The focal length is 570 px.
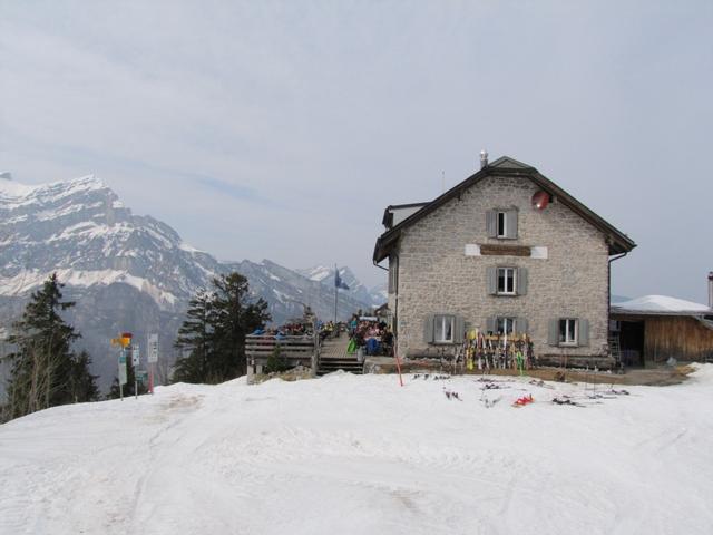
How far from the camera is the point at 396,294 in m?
24.5

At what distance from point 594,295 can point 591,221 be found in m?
3.05

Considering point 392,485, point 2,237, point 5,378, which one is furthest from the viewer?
point 5,378

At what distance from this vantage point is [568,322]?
23312 mm

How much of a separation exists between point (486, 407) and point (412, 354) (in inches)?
320

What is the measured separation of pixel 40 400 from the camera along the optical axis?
3184 cm

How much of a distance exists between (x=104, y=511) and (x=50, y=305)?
35958mm

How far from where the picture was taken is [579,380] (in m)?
19.5

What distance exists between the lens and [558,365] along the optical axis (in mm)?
22719

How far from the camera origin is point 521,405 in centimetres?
1464

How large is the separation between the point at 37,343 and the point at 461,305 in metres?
26.1

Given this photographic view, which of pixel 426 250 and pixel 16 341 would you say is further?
pixel 16 341

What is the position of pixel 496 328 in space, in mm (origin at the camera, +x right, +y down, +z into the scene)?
(5558, 2414, 22828)

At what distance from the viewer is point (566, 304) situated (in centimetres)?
2323

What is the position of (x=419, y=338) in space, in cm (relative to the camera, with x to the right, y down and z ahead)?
(249, 280, 2273)

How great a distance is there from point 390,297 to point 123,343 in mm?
13154

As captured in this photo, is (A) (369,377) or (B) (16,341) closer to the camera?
(A) (369,377)

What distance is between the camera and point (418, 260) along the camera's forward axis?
23.0m

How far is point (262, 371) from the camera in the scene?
2420 centimetres

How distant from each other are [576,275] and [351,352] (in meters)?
10.4

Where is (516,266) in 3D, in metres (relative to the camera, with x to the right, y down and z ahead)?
(6.46, -0.02, 23.19)

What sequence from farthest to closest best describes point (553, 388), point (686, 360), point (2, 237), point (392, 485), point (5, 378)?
1. point (5, 378)
2. point (686, 360)
3. point (2, 237)
4. point (553, 388)
5. point (392, 485)

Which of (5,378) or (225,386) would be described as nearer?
(225,386)
